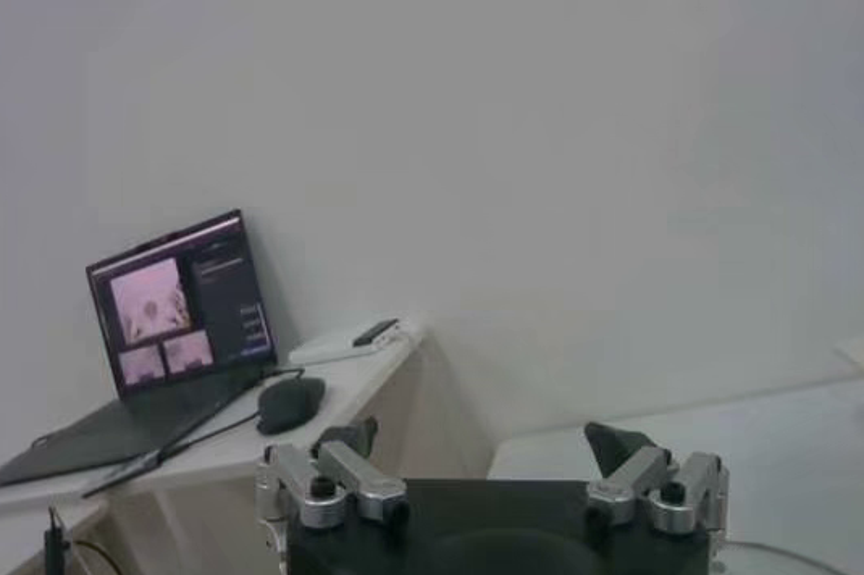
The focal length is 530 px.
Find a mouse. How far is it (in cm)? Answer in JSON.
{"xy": [289, 399], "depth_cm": 56.5}
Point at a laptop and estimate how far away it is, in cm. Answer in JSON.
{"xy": [170, 333], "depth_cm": 90.5}
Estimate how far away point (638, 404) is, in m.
0.747
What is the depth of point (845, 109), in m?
0.599
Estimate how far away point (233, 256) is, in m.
0.852
